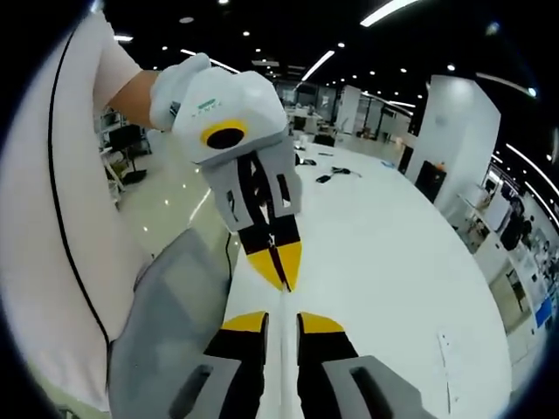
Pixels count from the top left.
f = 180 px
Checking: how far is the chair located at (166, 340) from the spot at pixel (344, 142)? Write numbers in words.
Five hundred thirty-eight centimetres

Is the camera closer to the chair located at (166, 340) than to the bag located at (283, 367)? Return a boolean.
True

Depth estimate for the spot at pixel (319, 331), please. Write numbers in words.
Eight centimetres

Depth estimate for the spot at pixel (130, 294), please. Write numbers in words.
Nineteen centimetres

